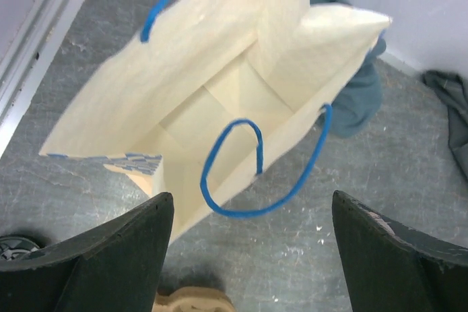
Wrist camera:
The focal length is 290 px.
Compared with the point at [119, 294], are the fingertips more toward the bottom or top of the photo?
top
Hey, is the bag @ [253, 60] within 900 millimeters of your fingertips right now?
yes
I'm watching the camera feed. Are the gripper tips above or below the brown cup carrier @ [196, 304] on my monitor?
above
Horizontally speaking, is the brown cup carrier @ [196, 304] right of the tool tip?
no
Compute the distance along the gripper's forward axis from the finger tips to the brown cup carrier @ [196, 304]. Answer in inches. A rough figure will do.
1 inch
